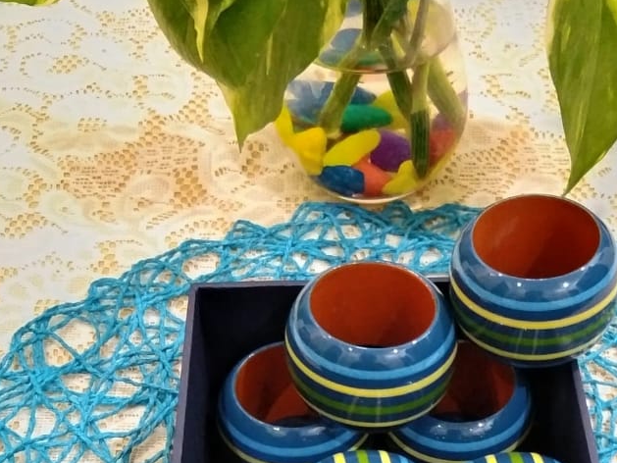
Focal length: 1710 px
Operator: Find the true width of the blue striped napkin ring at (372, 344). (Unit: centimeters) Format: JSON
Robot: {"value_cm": 4.8}
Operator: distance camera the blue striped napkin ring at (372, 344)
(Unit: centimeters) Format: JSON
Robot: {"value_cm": 51.3}
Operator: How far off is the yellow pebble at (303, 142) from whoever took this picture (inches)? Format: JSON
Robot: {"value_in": 23.3}
